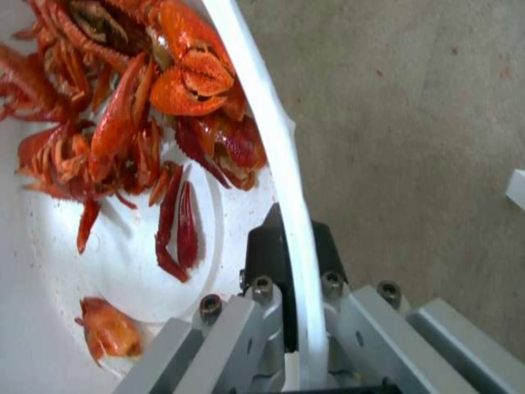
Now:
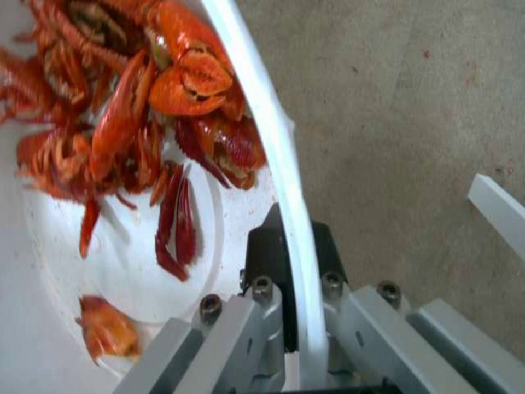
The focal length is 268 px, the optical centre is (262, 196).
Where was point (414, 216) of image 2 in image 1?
[448, 218]
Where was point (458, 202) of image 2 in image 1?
[496, 200]
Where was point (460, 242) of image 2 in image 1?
[500, 243]
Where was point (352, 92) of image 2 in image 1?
[377, 96]
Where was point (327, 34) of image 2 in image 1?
[350, 40]
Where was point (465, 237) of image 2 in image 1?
[505, 237]
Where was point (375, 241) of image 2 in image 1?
[407, 247]
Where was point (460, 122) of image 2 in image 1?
[494, 118]
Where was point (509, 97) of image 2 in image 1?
out of view
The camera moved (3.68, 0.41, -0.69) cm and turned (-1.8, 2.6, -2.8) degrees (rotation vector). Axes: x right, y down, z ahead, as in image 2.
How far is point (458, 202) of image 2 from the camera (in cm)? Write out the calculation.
In image 1: (496, 200)
Lens distortion: small
Corrected for the turn = (496, 200) rotated by (1.8, -2.6, 2.8) degrees = (475, 202)
Parallax in x = 475 − 458 = 17 px
Pixels from centre = 475 − 262 = 213 px
Depth = (focal length × move right − pixels from centre × move ahead) ÷ parallax = (268 × 3.68 − 213 × (-0.69)) ÷ 17 = (986.24 − (-146.97)) ÷ 17 = 1133.21 ÷ 17 = 66.7 cm
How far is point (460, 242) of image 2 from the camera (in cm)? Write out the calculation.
In image 1: (500, 243)
Lens distortion: small, but non-square pixels can throw off triangulation
Estimated depth ≈ 67.9 cm
